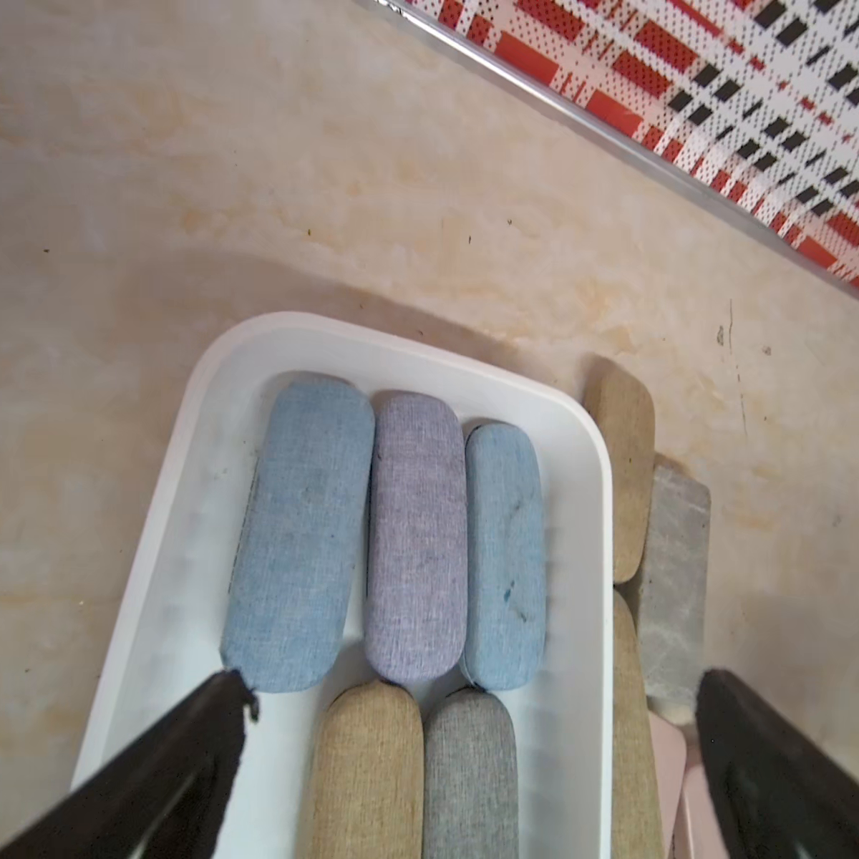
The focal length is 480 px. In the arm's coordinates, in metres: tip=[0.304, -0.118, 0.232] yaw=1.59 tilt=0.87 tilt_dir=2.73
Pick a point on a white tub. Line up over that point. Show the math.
White tub: pixel (181, 598)
Where the gripper would land: (309, 627)
Offset right in the image ≈ -0.062 m
Offset up in the image ≈ 0.013 m
Image right, in the arm's axes = (cos(yaw), sin(yaw)) = (cos(1.59), sin(1.59)) = (-0.019, 1.000)
Image up, in the arm's axes = (-sin(yaw), cos(yaw)) = (-1.000, -0.019)
Move = offset right * image right + offset up * image up = -0.062 * (-0.019, 1.000) + 0.013 * (-1.000, -0.019) = (-0.012, -0.062) m
New position = tip + move = (0.304, -0.118) + (-0.012, -0.062) = (0.292, -0.180) m
Length of the move = sqrt((-0.012)^2 + (-0.062)^2) = 0.063 m
Lined up already (within 0.02 m)? 0.063 >= 0.02, so no
